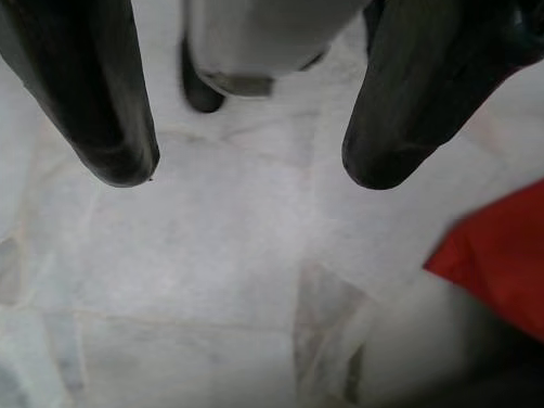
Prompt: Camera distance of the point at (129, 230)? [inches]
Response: Roughly 23 inches.

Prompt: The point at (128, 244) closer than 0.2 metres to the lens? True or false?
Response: False.

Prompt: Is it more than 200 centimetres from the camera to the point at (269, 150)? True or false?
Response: False.

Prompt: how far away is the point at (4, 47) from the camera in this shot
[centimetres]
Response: Roughly 6 centimetres.

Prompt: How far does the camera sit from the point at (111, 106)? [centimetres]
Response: Roughly 7 centimetres.

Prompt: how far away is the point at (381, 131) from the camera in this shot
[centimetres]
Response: Roughly 8 centimetres.

